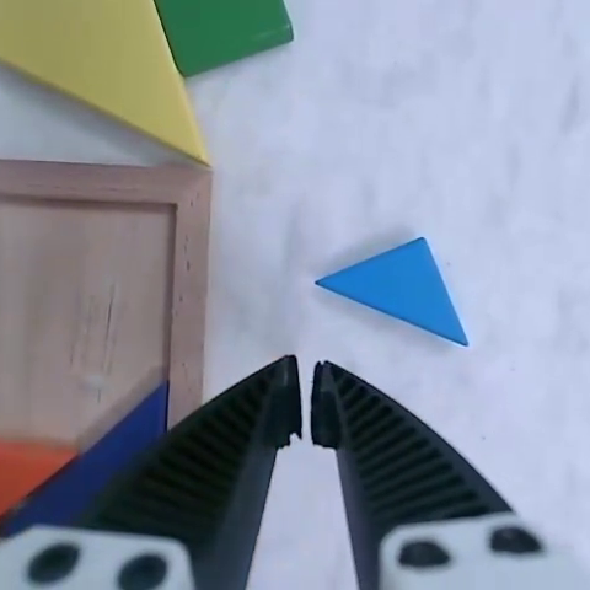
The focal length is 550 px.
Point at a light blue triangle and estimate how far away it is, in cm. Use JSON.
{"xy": [398, 290], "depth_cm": 16.2}
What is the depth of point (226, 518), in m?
0.084
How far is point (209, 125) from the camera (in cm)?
16.9
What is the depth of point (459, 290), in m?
0.169
